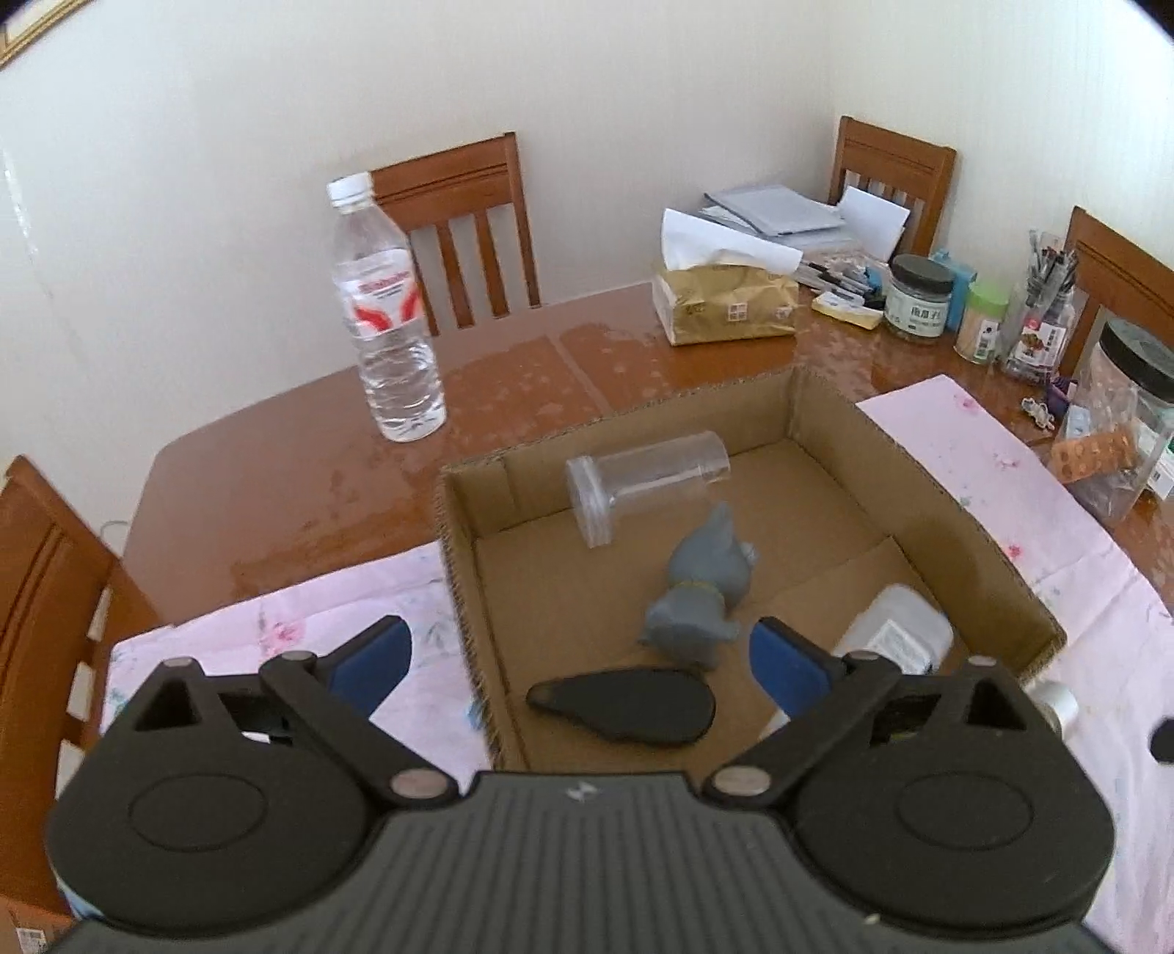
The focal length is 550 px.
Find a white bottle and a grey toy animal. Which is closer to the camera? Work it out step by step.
White bottle: pixel (376, 286), depth ~ 34.9 cm
Grey toy animal: pixel (687, 624), depth ~ 23.1 cm
Compare the depths: 23.1 < 34.9
Closer to the camera: grey toy animal
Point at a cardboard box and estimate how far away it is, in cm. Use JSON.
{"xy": [841, 514], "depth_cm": 32.1}
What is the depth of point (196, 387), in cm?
102.8
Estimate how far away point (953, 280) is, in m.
0.431
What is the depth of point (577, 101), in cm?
96.7
